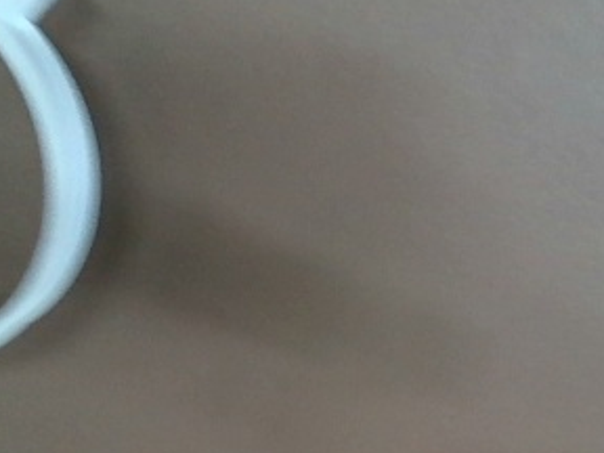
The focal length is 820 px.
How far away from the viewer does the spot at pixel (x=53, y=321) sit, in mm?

341

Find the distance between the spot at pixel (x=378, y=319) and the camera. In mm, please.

324

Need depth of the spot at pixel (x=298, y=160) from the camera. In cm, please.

31.4

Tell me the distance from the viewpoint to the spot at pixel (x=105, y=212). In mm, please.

328

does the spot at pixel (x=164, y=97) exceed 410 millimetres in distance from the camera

No

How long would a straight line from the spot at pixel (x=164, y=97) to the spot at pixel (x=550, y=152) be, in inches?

5.7

